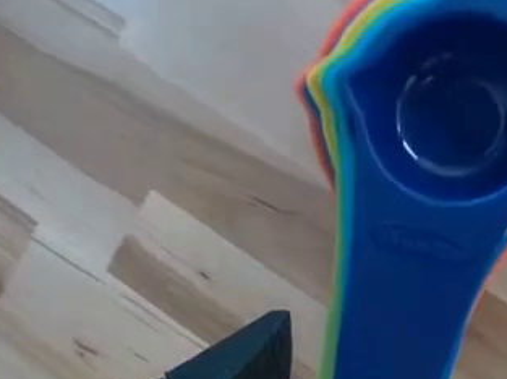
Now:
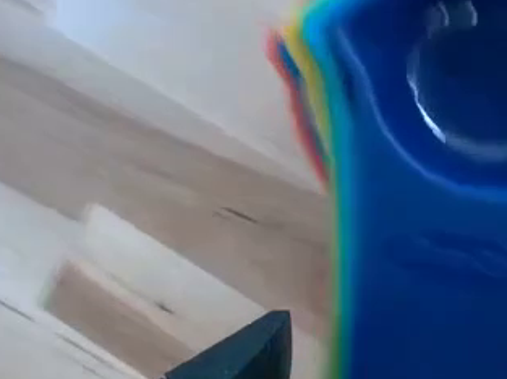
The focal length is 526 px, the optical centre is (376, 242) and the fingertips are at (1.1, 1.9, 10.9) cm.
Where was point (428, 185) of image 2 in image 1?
[403, 195]
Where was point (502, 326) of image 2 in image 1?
[446, 291]
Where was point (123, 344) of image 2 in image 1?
[170, 302]
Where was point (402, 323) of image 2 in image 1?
[379, 288]
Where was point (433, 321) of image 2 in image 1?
[400, 287]
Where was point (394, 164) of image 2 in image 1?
[380, 179]
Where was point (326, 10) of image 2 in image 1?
[337, 69]
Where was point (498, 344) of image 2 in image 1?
[443, 303]
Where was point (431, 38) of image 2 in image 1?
[410, 89]
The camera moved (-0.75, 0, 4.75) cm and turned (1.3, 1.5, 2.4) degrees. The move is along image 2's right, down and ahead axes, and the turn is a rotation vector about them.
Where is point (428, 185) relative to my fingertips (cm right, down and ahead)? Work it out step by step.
Same point in image 1: (403, 195)
Lens distortion: small
Corrected for the turn = (403, 195) rotated by (-1.3, -1.5, -2.4) degrees = (387, 206)
Shift in x = 387 − 428 = -41 px
Pixels from centre = 387 − 376 = 11 px
Depth = (focal length × move right − pixels from centre × move ahead) ÷ shift = (526 × (-0.75) − 11 × 4.75) ÷ (-41) = (-394.5 − 52.25) ÷ (-41) = -446.75 ÷ (-41) = 10.9 cm
Right of the camera = (x − centre x) × depth ÷ focal length = (428 − 376) × 10.9 ÷ 526 = 1.1 cm
Down from the camera = (y − centre y) × depth ÷ focal length = (185 − 242) × 10.9 ÷ 526 = -1.2 cm
Offset = (right, down, depth) − fingertips = (1.1, -1.2, 10.9) − (1.1, 1.9, 10.9) = (0.0, -3.1, 0.0) cm
Would closing now pinch that exact spot? no
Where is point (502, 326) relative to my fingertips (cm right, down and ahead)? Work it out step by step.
Same point in image 1: (446, 291)
Lens distortion: small
Corrected for the turn = (446, 291) rotated by (-1.3, -1.5, -2.4) degrees = (434, 300)
Shift in x = 434 − 502 = -68 px
Pixels from centre = 434 − 376 = 58 px
Depth = (focal length × move right − pixels from centre × move ahead) ÷ shift = (526 × (-0.75) − 58 × 4.75) ÷ (-68) = (-394.5 − 275.5) ÷ (-68) = -670 ÷ (-68) = 9.9 cm
Right of the camera = (x − centre x) × depth ÷ focal length = (502 − 376) × 9.9 ÷ 526 = 2.4 cm
Down from the camera = (y − centre y) × depth ÷ focal length = (326 − 242) × 9.9 ÷ 526 = 1.6 cm
Offset = (right, down, depth) − fingertips = (2.4, 1.6, 9.9) − (1.1, 1.9, 10.9) = (1.3, -0.3, -1.0) cm
Would closing now pinch that exact spot? yes
